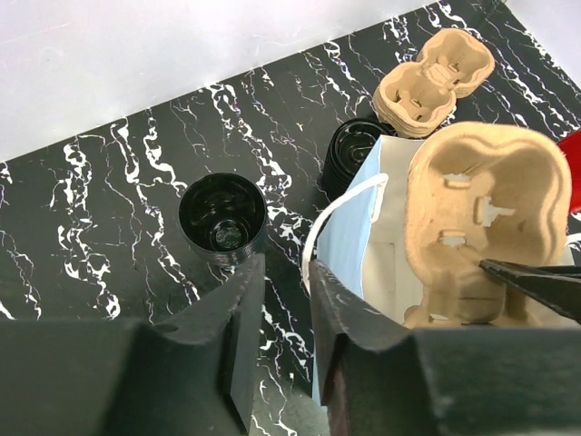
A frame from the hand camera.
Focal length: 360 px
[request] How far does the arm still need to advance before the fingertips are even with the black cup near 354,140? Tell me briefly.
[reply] Something like 305 millimetres.
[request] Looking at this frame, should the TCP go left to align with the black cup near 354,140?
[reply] nope
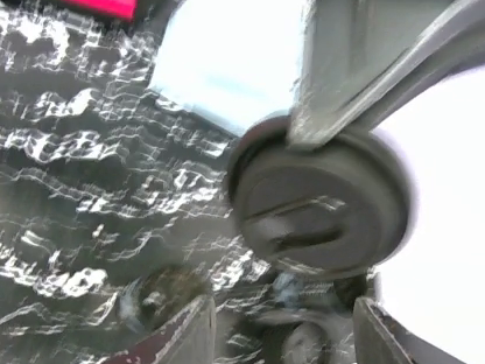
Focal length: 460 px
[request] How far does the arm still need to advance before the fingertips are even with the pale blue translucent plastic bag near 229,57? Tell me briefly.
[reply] Something like 419 millimetres.
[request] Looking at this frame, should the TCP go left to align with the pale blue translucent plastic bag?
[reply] yep
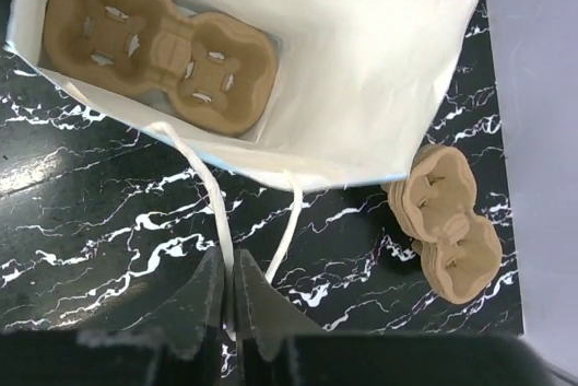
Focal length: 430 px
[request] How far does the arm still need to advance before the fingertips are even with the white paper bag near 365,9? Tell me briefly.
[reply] Something like 178 millimetres.
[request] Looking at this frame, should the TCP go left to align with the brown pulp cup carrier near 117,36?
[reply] yep
